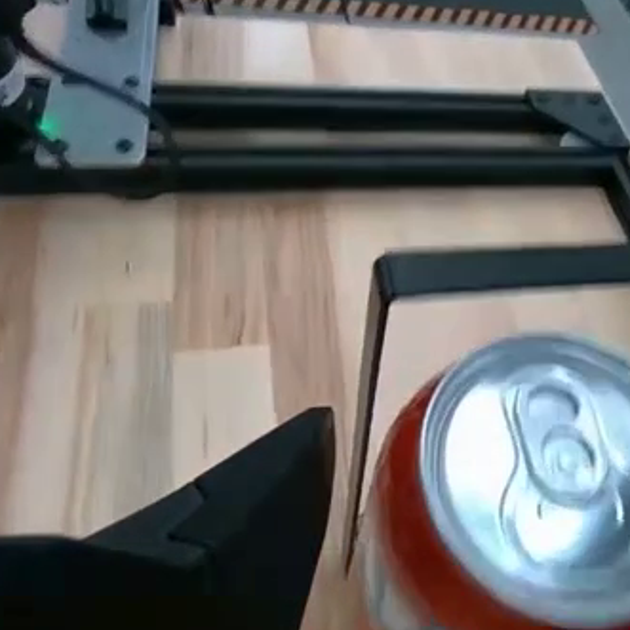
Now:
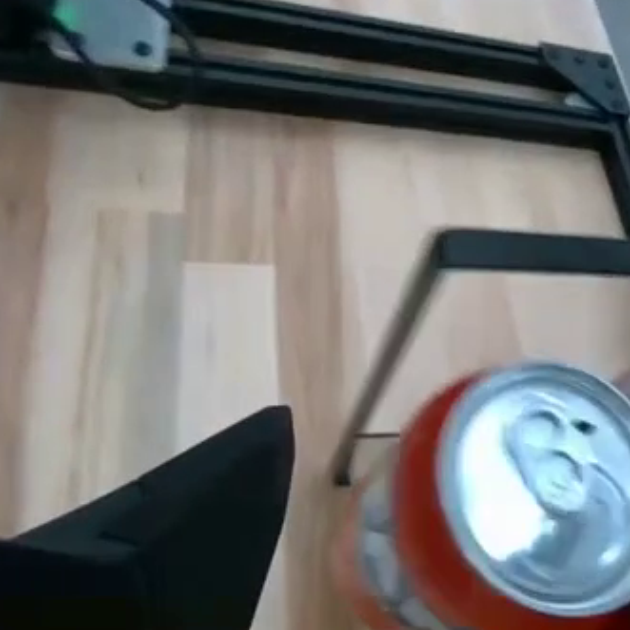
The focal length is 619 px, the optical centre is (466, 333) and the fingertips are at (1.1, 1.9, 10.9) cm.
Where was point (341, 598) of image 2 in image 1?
out of view
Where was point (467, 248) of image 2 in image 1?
[422, 272]
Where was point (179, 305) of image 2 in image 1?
[171, 398]
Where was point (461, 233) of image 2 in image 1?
[414, 256]
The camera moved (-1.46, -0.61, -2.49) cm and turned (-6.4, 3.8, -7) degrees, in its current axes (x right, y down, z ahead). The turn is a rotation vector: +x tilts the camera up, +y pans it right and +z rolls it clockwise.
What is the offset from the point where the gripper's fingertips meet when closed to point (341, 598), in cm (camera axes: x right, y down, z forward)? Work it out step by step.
In image 1: out of view, so can't triangulate
Depth by eye ~ 25.5 cm
Right of the camera = (x - centre x) * depth / focal length = (341 - 466) * 25.5 / 619 = -5.1 cm
Down from the camera = (y - centre y) * depth / focal length = (598 - 333) * 25.5 / 619 = 10.9 cm
Offset = (right, down, depth) - fingertips = (-5.1, 10.9, 25.5) - (1.1, 1.9, 10.9) = (-6.2, 9.0, 14.6) cm
Between the fingers? no
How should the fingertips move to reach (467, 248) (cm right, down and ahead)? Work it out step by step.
In image 1: (422, 272)
Lens distortion: small
Corrected for the turn = (422, 272) rotated by (6.4, -3.8, 7) degrees = (392, 193)
Parallax in x = 392 - 467 = -75 px
Pixels from centre = 392 - 466 = -74 px
Depth = (focal length * move right - pixels from centre * move ahead) / parallax = (619 * (-1.46) - (-74) * (-2.49)) / (-75) = (-903.74 - 184.26) / (-75) = -1088 / (-75) = 14.5 cm
Right of the camera = (x - centre x) * depth / focal length = (467 - 466) * 14.5 / 619 = 0.0 cm
Down from the camera = (y - centre y) * depth / focal length = (248 - 333) * 14.5 / 619 = -2.0 cm
Offset = (right, down, depth) - fingertips = (0.0, -2.0, 14.5) - (1.1, 1.9, 10.9) = (-1.1, -3.9, 3.6) cm
Between the fingers? no
